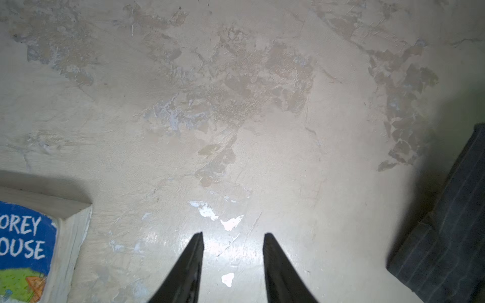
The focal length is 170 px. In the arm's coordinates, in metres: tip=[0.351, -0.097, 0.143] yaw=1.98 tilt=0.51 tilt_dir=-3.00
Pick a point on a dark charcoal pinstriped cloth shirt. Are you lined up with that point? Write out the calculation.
Dark charcoal pinstriped cloth shirt: pixel (425, 273)
Going straight down, the gripper lands at: (216, 190)
Gap right in the picture: about 0.284 m
Gap up in the picture: about -0.108 m
Picture right, in the arm's axes = (cos(yaw), sin(yaw)) = (cos(1.98), sin(1.98)) = (-0.398, 0.917)
Picture up, in the arm's axes = (-sin(yaw), cos(yaw)) = (-0.917, -0.398)
Move = gap right * picture right + gap up * picture up = 0.284 * (-0.398, 0.917) + (-0.108) * (-0.917, -0.398) = (-0.014, 0.303) m
Target = tip + move = (0.351, -0.097) + (-0.014, 0.303) = (0.337, 0.206) m
Distance to move = sqrt((-0.014)^2 + 0.303^2) = 0.303 m
Lined up (within 0.02 m)? 0.303 >= 0.02, so no
